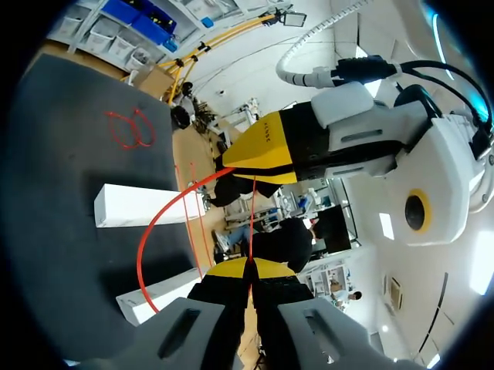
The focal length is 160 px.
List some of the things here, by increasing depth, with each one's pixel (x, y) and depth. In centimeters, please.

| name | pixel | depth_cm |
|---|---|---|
| white rectangular block | [115, 206] | 20.8 |
| cardboard box | [155, 82] | 99.0 |
| black monitor | [339, 240] | 182.4 |

